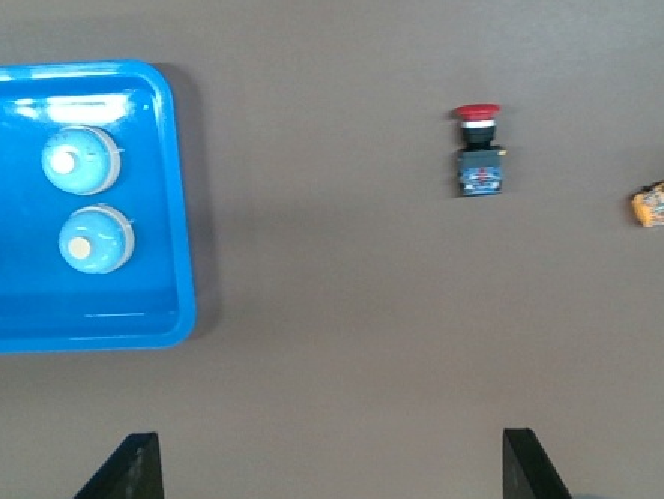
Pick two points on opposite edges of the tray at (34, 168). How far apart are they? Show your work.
Actual span ~ 26.2 cm
Edges: (31, 66), (41, 351)
Span in pixels = sqrt((41 - 31)**2 + (351 - 66)**2) = 285 px
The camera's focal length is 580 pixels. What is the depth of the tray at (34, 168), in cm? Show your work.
Distance from the camera = focal length * actual span / span in pixels = 580 * 26.2 / 285 = 53.3 cm
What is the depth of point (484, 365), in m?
0.568
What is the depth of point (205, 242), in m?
0.554
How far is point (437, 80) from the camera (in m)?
0.517
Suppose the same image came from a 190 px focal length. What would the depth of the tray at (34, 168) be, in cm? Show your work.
Distance from the camera = focal length * actual span / span in pixels = 190 * 26.2 / 285 = 17.5 cm
